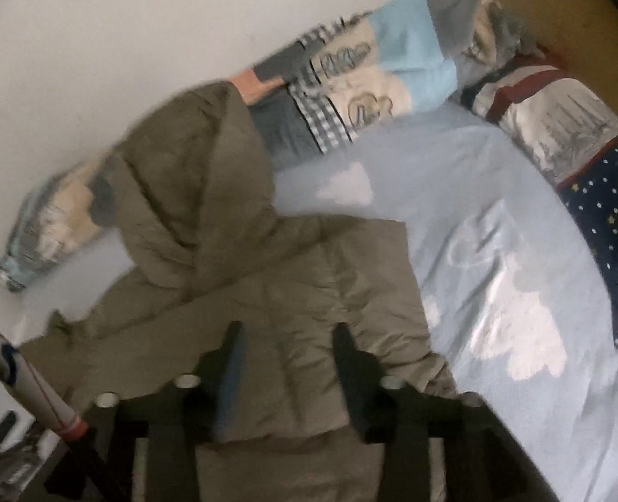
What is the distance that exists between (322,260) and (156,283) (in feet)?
0.797

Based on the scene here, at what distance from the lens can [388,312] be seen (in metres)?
0.222

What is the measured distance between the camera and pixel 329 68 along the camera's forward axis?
46.3 centimetres

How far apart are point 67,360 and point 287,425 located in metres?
0.371

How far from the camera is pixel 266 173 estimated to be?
364 mm

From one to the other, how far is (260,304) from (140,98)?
0.932 metres

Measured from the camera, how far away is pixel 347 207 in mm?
398

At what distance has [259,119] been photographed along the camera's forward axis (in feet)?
1.511

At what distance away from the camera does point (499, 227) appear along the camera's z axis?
0.948 ft

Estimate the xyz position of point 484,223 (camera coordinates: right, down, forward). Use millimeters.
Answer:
(224, -35, 299)

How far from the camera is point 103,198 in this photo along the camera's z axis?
510 mm

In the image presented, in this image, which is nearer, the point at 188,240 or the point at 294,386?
the point at 294,386

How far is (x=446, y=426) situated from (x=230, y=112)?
405 millimetres

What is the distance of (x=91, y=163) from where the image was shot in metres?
0.624

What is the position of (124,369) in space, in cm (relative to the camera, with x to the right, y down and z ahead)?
(-20.1, 13.1, 23.5)

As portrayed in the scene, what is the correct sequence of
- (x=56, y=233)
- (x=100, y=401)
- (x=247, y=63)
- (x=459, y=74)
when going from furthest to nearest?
(x=247, y=63) > (x=56, y=233) > (x=459, y=74) > (x=100, y=401)

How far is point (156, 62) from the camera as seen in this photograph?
2.153 feet

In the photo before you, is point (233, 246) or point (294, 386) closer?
point (294, 386)

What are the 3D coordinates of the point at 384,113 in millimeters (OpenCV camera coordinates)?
(136, -240, 429)

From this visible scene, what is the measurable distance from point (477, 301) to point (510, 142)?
1.155 feet

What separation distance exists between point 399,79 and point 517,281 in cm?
36.8

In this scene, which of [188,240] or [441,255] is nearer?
[441,255]

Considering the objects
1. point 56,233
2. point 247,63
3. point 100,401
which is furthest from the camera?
point 247,63
